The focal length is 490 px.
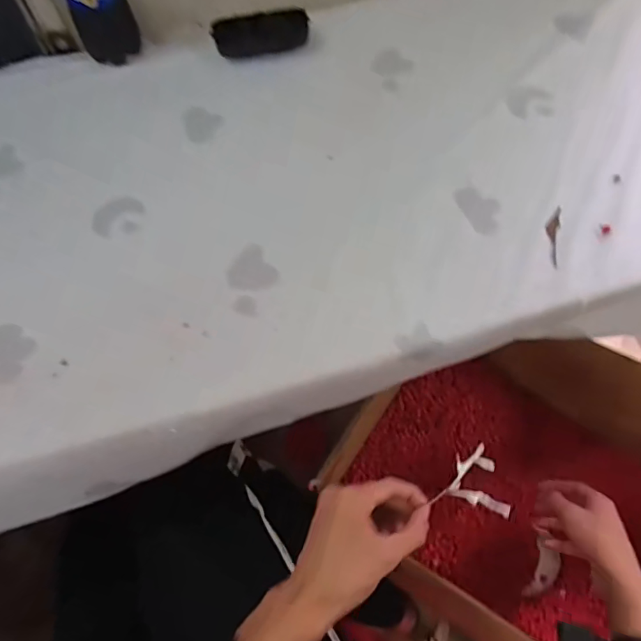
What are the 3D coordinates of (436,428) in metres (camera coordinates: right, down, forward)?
(0.168, 0.156, 0.697)

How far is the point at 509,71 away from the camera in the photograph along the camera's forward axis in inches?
21.36

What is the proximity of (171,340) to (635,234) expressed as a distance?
1.390 ft

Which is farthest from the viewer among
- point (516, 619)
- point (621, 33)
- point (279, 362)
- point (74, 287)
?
point (516, 619)

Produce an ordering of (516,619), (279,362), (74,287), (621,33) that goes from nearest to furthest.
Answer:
(279,362)
(74,287)
(621,33)
(516,619)

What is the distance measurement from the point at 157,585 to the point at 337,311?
1.194 feet

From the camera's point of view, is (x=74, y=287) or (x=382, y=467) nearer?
(x=74, y=287)

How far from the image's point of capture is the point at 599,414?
0.69 m

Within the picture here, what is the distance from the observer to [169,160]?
0.51 meters

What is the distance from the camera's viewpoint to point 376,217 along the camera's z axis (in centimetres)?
46.2

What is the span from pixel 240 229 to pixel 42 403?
0.22m

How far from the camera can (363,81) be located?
1.801 ft

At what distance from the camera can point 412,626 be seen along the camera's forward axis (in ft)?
2.64

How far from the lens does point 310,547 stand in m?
0.38

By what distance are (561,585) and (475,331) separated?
0.50 m

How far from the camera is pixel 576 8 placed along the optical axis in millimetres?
582

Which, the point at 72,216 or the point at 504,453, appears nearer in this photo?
the point at 72,216

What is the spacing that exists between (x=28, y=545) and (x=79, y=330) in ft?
2.33

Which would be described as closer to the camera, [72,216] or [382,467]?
[72,216]

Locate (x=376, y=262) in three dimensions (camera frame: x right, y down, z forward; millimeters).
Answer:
(51, -52, 437)

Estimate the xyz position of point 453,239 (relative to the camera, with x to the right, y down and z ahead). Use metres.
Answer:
(0.123, -0.075, 0.447)

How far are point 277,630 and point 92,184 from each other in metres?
0.43

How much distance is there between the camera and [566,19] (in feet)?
1.89
